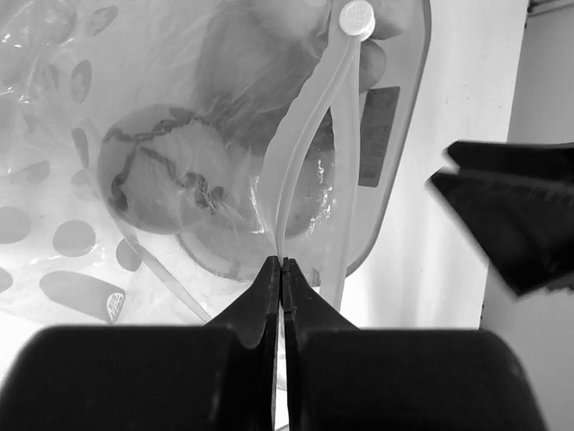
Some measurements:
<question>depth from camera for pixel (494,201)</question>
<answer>7.7 in</answer>
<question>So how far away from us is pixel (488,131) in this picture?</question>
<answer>26.1 in</answer>
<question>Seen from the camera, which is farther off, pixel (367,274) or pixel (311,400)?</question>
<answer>pixel (367,274)</answer>
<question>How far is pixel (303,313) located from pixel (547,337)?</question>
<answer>35.6 in</answer>
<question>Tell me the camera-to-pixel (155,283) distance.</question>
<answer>14.2 in</answer>
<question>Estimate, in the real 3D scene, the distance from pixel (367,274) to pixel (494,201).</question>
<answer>14.3 in</answer>
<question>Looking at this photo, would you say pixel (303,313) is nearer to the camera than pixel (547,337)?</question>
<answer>yes</answer>
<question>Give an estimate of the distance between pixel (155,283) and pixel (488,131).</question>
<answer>25.4 in</answer>
